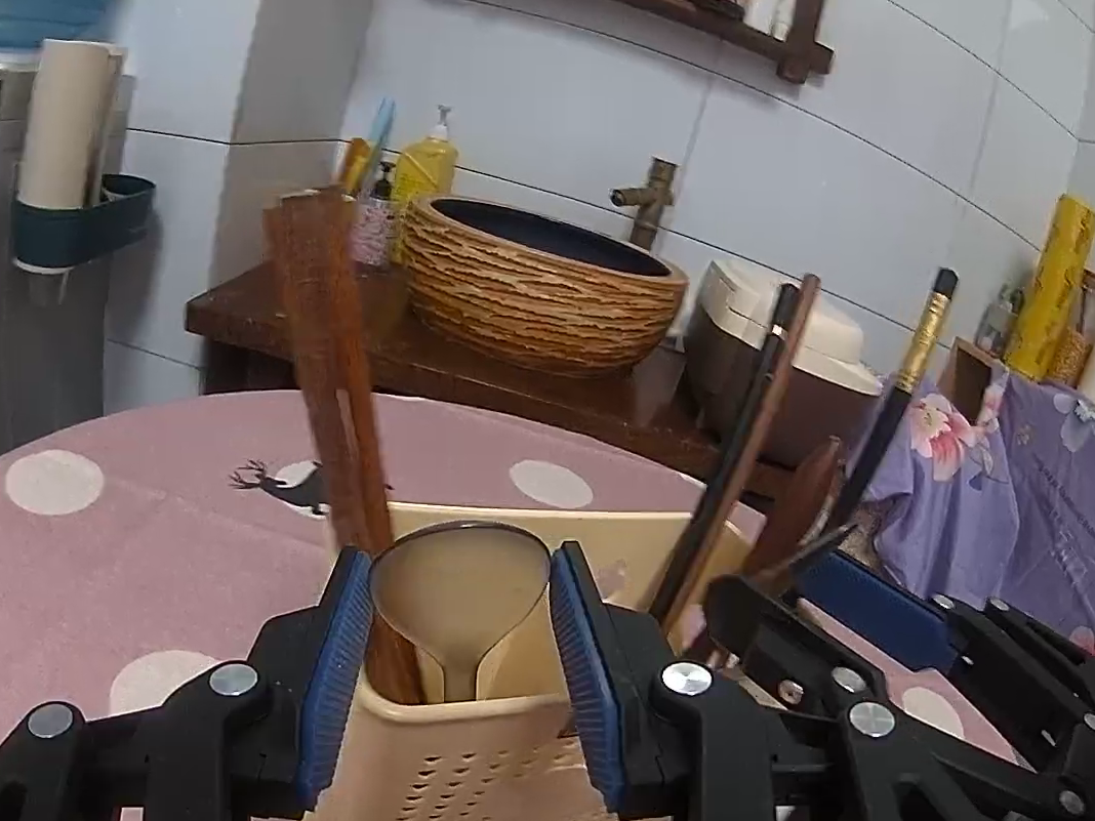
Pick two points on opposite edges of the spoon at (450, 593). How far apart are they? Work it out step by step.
Real size ~ 3.0 cm
Opposite edges: (385, 551), (510, 631)
Apparent size = sqrt((510 - 385)**2 + (631 - 551)**2) = 148 px
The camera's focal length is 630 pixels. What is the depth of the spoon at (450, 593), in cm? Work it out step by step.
Depth = focal length * real size / apparent size = 630 * 3.0 / 148 = 12.8 cm
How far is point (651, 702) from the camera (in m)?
0.076
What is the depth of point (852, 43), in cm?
82.7
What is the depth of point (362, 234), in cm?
93.7
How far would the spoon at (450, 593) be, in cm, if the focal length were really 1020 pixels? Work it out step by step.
Depth = focal length * real size / apparent size = 1020 * 3.0 / 148 = 20.7 cm
